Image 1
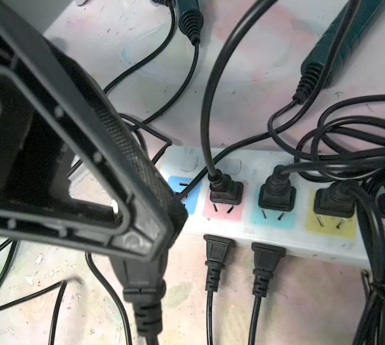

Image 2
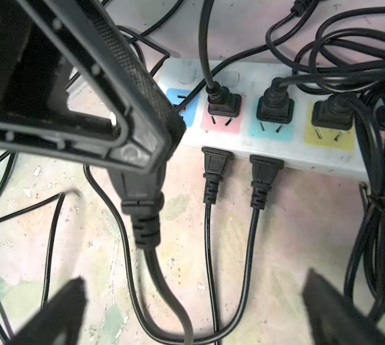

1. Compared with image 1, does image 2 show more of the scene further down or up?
down
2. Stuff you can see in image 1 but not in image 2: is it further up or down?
up
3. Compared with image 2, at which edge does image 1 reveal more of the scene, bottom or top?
top
